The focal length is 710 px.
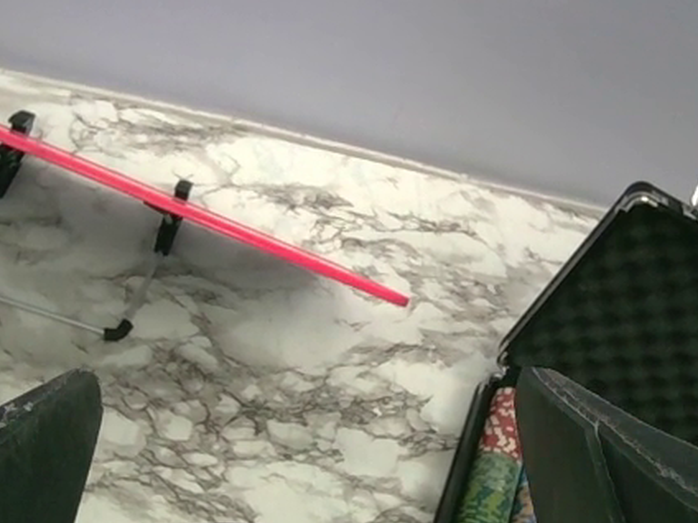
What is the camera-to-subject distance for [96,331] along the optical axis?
0.581 meters

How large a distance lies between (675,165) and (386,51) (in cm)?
37.9

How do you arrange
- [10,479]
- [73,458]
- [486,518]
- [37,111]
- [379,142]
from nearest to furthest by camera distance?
[10,479] → [73,458] → [486,518] → [37,111] → [379,142]

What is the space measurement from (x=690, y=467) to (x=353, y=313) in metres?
0.586

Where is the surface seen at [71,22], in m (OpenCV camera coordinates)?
(-0.264, -0.228, 0.685)

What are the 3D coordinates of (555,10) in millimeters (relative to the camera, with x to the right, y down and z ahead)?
(193, -234, 675)

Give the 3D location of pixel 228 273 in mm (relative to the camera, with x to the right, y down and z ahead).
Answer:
(-111, 12, 657)

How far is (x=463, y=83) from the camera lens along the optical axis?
0.743m

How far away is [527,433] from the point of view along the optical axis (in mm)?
141

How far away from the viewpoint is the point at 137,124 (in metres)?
0.730

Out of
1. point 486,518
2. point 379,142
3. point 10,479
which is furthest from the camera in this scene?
point 379,142

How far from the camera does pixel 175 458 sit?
543 mm

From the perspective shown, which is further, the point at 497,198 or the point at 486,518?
the point at 497,198

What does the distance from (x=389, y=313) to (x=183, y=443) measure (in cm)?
23.6

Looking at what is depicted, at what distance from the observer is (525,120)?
784 millimetres

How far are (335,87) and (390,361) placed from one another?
11.47 inches

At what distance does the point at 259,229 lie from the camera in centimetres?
69.9

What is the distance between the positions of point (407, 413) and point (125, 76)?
44.2 cm

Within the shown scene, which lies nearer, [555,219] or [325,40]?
[325,40]

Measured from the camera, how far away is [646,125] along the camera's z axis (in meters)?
0.791

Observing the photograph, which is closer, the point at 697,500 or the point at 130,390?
the point at 697,500

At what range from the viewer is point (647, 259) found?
55.6 cm

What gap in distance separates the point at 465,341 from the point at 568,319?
0.120 meters
